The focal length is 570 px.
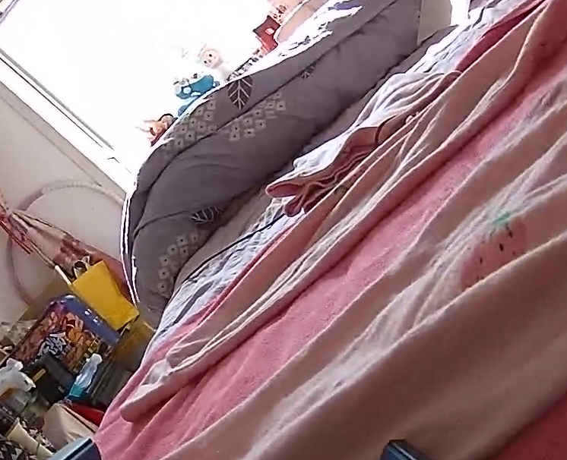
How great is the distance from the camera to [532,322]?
139 mm

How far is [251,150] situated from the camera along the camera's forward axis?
1156 mm

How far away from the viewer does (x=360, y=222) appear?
1.183ft

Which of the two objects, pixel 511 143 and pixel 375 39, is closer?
pixel 511 143

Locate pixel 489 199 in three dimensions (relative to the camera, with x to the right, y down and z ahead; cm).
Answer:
(8.5, -1.5, 22.4)

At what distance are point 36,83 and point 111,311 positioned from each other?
1.715 meters

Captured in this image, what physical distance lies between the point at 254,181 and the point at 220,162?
0.266 ft

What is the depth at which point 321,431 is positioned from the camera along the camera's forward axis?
6.04 inches

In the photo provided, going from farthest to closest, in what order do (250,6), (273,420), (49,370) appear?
(250,6) > (49,370) > (273,420)

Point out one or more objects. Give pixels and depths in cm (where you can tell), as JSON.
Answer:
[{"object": "pale pink strawberry-print garment", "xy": [503, 187]}, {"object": "rumpled grey patterned quilt", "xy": [237, 127], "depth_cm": 116.4}]

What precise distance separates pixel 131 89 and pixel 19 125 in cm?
88.1

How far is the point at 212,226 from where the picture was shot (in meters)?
1.196

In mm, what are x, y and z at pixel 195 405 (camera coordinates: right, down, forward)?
(-54, 108, 336)

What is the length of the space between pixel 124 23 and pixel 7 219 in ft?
4.721

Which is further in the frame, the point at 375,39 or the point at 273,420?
the point at 375,39

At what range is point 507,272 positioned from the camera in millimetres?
146

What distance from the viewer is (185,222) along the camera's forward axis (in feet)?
3.877

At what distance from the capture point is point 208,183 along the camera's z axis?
1176 mm
